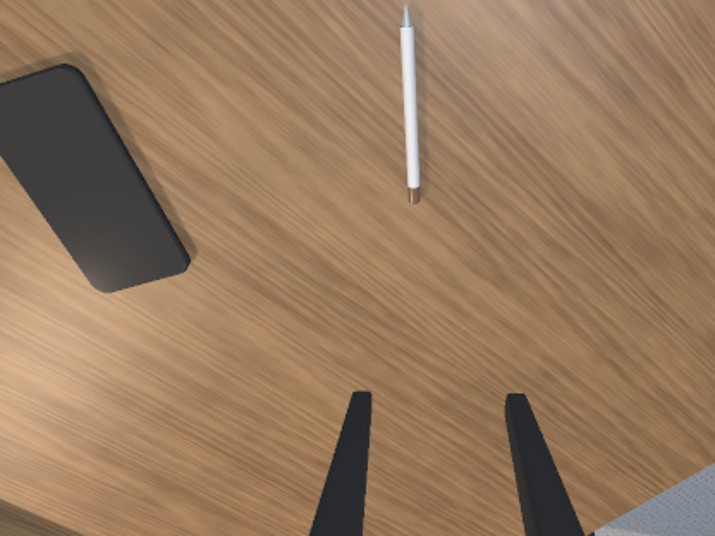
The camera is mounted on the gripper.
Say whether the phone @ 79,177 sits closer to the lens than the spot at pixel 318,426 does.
Yes

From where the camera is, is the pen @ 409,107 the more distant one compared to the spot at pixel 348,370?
No

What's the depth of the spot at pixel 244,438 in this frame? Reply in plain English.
Its depth is about 55.2 centimeters.

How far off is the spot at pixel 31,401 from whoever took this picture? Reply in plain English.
53.3 centimeters or so.

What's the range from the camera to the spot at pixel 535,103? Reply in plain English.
Approximately 35.9 centimeters.

